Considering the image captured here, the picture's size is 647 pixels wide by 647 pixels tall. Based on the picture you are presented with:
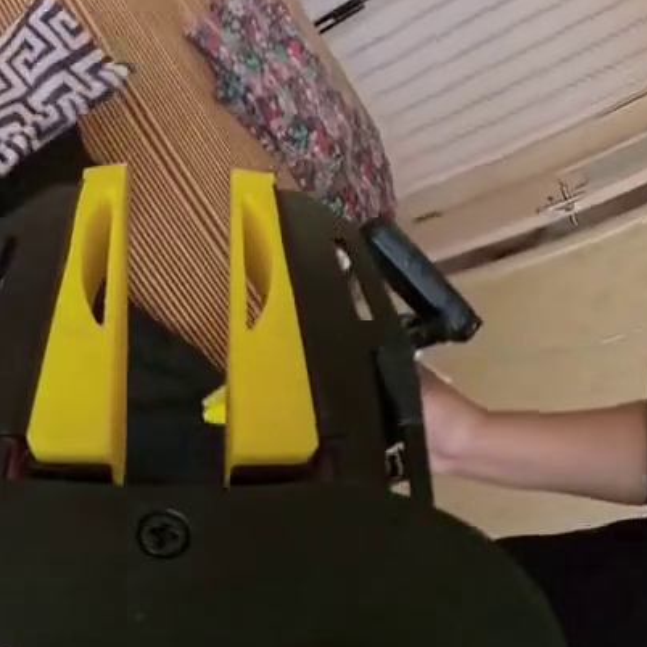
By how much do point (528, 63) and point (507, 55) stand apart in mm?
108

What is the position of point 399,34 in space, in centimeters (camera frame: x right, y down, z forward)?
(41.7, -123.9, 177.9)

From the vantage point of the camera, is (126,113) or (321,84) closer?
(126,113)

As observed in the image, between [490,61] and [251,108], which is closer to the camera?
[251,108]

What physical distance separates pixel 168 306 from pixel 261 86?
352mm

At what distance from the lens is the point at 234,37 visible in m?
0.554

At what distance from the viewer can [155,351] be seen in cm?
38.6

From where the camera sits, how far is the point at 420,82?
192.8cm

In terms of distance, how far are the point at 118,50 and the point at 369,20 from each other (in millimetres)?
1763

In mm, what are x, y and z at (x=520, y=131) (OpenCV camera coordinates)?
(999, -837, 2020)

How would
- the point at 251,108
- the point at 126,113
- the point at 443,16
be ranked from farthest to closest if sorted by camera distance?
1. the point at 443,16
2. the point at 251,108
3. the point at 126,113

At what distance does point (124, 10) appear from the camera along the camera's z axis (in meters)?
0.410

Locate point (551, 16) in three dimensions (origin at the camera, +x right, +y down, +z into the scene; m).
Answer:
(1.110, -1.210, 1.627)

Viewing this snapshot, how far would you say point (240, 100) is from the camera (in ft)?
1.785

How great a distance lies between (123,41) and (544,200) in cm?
178.4

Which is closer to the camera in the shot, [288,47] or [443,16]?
[288,47]

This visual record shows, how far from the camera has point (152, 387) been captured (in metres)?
0.376

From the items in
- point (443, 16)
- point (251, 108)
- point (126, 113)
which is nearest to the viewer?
point (126, 113)

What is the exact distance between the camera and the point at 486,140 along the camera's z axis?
2080 mm

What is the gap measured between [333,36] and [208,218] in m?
1.776

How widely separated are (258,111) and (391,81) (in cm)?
165.7

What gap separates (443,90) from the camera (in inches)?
76.40

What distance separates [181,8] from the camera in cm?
49.8
